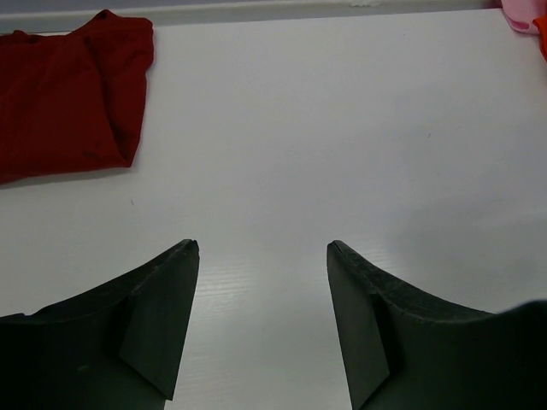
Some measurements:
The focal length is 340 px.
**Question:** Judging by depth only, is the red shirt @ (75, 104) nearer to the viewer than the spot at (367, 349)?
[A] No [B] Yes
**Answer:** [A]

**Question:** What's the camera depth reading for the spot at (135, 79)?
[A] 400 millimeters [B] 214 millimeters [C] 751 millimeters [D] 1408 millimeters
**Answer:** [A]

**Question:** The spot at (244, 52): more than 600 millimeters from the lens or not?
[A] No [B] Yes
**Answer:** [A]

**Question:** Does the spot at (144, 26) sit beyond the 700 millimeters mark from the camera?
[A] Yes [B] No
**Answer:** [B]

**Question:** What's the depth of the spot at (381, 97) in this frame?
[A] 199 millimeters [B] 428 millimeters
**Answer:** [B]

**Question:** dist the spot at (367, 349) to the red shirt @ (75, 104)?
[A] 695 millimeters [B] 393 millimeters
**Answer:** [B]

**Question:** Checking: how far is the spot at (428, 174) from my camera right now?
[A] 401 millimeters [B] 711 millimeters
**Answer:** [A]

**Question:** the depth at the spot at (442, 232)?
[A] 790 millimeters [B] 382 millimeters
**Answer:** [B]

